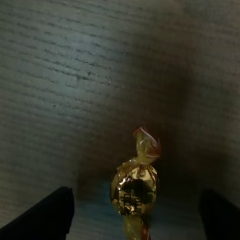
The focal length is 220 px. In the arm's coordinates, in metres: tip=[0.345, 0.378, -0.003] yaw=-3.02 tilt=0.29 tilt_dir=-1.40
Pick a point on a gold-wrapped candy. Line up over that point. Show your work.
Gold-wrapped candy: at (134, 188)
Going straight down, the gripper lands at: (140, 189)
Gap right in the image ≈ -0.002 m
Gap up in the image ≈ 0.007 m
Image right, in the arm's axes = (cos(yaw), sin(yaw)) = (cos(-3.02), sin(-3.02)) = (-0.993, -0.121)
Image up, in the arm's axes = (-sin(yaw), cos(yaw)) = (0.121, -0.993)
Move = gap right × image right + gap up × image up = -0.002 × (-0.993, -0.121) + 0.007 × (0.121, -0.993) = (0.003, -0.007) m
Target = tip + move = (0.345, 0.378) + (0.003, -0.007) = (0.348, 0.371) m
Length of the move = √(0.003² + (-0.007)²) = 0.008 m
Lined up to begin with (within 0.02 m)? 0.008 < 0.02, so yes
